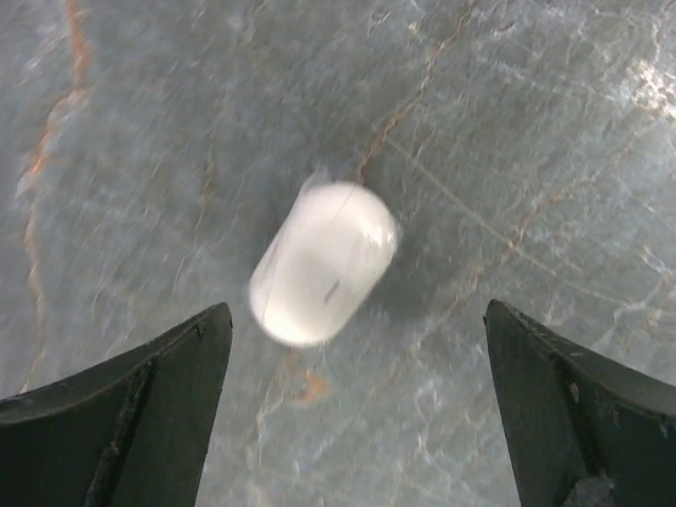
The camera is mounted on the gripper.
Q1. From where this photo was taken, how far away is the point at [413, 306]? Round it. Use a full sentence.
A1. The camera's distance to the point at [413, 306] comes out to 19 cm.

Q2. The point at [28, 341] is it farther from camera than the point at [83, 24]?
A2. Yes.

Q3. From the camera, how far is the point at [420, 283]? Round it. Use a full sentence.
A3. Looking through the camera, the point at [420, 283] is about 19 cm away.

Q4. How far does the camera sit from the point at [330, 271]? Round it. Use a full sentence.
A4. The point at [330, 271] lies at roughly 17 cm from the camera.

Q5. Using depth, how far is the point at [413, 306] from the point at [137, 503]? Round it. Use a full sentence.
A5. Going straight from the point at [413, 306] to the point at [137, 503] covers 12 cm.

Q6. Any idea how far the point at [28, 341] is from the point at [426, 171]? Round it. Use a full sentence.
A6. Measured in 3D, the distance from the point at [28, 341] to the point at [426, 171] is 20 cm.

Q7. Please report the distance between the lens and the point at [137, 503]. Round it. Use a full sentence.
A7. The point at [137, 503] appears at a camera distance of 9 cm.

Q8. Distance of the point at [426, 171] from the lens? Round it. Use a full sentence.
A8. The point at [426, 171] has a depth from the camera of 17 cm.

